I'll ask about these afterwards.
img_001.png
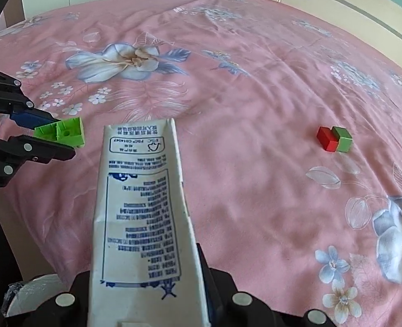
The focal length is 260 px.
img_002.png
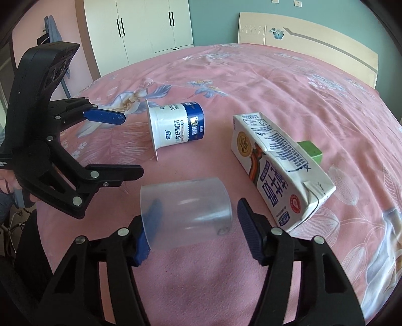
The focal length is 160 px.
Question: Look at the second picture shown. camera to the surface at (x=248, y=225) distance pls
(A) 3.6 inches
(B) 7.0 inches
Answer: (A) 3.6 inches

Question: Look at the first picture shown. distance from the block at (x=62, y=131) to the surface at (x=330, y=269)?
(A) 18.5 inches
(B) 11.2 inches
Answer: (B) 11.2 inches

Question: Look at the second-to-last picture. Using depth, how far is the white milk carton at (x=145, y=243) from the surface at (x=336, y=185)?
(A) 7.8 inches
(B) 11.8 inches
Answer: (B) 11.8 inches

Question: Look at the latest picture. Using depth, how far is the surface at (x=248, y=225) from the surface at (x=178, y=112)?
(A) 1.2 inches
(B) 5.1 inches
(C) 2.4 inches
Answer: (B) 5.1 inches

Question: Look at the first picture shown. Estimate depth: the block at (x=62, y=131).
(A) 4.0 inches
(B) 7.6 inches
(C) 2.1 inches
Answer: (B) 7.6 inches

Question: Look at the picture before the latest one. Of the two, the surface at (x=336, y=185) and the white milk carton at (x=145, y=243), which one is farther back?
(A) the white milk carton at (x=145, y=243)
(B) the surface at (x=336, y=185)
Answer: (B) the surface at (x=336, y=185)

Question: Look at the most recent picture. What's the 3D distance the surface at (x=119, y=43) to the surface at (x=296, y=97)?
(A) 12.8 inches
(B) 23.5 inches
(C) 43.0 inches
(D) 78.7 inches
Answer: (D) 78.7 inches

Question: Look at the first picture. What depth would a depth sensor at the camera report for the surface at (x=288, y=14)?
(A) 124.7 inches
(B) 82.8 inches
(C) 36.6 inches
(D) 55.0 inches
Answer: (D) 55.0 inches

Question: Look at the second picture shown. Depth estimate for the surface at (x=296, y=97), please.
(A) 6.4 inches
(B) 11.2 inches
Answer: (B) 11.2 inches

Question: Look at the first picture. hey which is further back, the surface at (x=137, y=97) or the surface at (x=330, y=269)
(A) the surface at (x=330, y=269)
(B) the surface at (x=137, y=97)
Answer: (B) the surface at (x=137, y=97)

